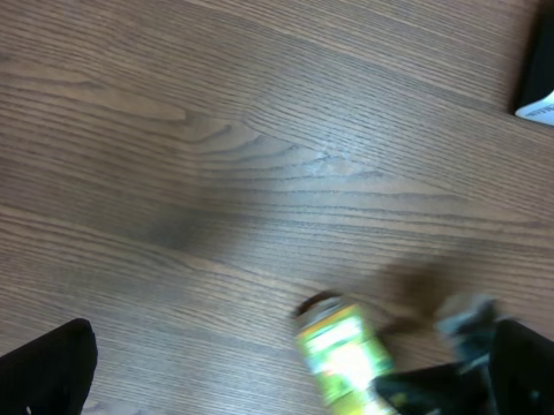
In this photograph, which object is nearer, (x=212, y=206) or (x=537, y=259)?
(x=212, y=206)

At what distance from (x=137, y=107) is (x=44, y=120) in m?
0.08

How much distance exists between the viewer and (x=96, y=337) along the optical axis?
0.09 metres

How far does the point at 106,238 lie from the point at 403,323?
0.979 feet

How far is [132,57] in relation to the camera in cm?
31.9

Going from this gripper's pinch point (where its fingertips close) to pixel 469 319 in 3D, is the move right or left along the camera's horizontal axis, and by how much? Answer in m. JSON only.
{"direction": "right", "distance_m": 0.134}

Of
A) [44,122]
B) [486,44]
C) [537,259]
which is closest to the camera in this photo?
[44,122]

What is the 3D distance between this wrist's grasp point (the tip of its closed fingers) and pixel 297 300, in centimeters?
27.4

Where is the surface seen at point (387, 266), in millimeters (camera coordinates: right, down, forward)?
(110, 59, 369)

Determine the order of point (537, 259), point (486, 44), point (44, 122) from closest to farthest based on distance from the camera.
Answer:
point (44, 122)
point (486, 44)
point (537, 259)

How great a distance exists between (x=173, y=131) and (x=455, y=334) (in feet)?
0.91

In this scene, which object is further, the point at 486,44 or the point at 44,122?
the point at 486,44

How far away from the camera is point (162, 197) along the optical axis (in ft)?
1.10

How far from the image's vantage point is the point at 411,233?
1.206 feet

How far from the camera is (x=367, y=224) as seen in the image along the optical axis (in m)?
0.36

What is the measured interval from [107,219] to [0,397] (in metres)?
0.29

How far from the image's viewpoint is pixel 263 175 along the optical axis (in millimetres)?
344

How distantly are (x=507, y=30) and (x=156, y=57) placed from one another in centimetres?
32.8

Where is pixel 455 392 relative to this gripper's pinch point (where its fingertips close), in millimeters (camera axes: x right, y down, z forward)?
(130, 103, 176)

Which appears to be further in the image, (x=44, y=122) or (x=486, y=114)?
(x=486, y=114)

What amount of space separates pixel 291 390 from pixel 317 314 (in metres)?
0.09

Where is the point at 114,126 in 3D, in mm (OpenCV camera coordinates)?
(-139, -70, 324)

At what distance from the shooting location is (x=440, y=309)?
38.2cm

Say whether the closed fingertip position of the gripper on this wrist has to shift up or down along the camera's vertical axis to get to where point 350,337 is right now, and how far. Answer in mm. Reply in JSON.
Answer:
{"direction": "down", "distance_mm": 85}

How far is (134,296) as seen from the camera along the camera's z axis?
345mm

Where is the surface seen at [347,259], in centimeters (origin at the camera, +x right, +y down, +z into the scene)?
(6.9, 5.1, 36.4)

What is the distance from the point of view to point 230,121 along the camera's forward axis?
0.34 meters
